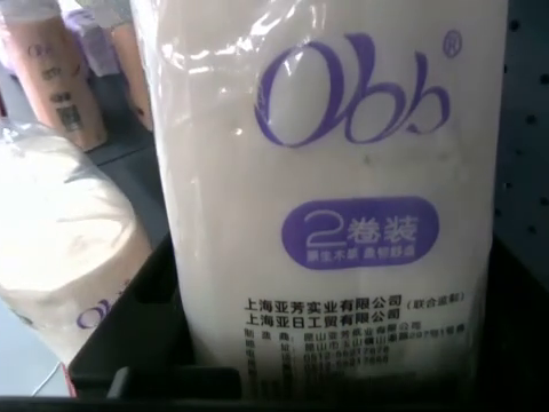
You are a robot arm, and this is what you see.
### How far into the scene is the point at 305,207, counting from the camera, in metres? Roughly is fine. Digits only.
0.07

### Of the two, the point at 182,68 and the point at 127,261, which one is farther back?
point at 127,261

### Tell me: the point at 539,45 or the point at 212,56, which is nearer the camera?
point at 212,56

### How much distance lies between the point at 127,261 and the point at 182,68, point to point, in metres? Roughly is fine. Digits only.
0.15

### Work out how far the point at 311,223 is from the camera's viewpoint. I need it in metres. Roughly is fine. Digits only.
0.07

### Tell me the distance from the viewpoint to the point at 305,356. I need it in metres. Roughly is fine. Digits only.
0.08

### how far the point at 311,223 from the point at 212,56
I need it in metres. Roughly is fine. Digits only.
0.03

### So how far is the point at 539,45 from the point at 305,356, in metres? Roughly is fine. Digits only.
0.25

